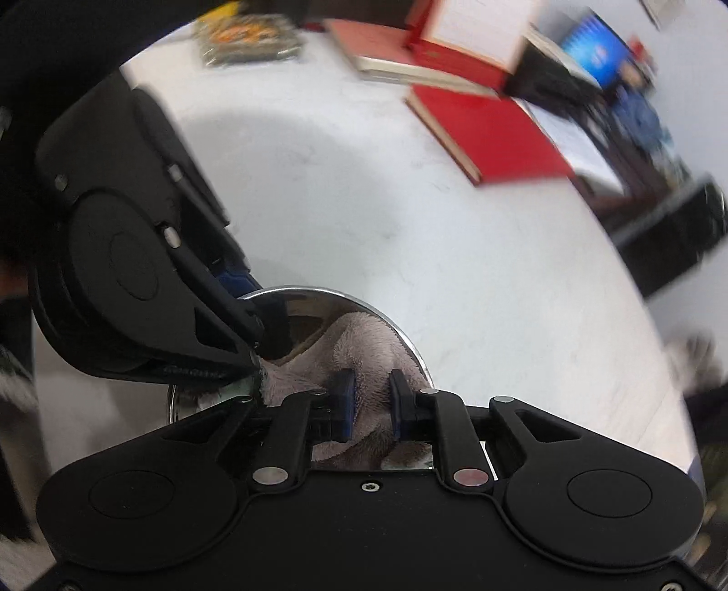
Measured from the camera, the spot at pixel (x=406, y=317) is 0.263 metres away.
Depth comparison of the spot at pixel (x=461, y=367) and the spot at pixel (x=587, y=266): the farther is the spot at pixel (x=587, y=266).
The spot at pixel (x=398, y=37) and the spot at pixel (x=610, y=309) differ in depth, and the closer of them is the spot at pixel (x=610, y=309).
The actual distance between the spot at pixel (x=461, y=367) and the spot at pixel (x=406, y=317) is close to 0.060 metres.
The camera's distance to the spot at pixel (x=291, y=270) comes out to 0.249 metres.
